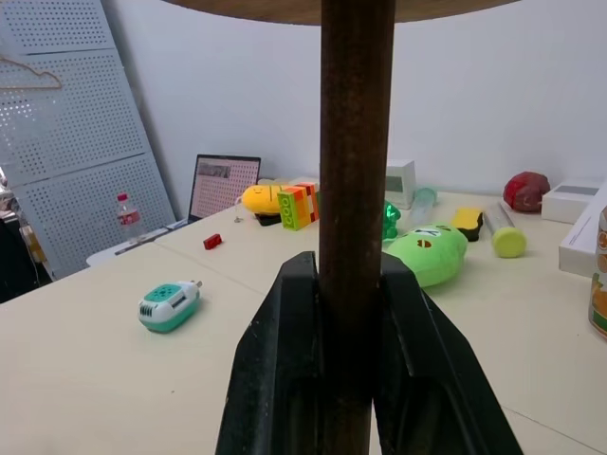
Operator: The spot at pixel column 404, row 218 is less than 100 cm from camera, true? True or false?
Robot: True
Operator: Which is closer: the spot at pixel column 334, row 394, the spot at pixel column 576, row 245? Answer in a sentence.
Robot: The nearer one is the spot at pixel column 334, row 394.
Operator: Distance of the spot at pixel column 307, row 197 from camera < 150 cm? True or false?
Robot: True
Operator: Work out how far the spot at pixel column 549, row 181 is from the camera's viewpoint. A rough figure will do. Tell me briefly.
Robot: 57 cm from the camera.
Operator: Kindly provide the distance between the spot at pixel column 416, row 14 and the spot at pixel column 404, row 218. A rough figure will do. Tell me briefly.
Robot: About 52 cm apart.
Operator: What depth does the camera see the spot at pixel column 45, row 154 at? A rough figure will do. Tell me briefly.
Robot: About 132 cm.
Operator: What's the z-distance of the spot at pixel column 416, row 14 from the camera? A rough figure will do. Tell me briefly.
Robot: Approximately 9 cm.
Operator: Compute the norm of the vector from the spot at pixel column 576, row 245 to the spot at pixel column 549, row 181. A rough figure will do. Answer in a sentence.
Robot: It comes to 23 cm.
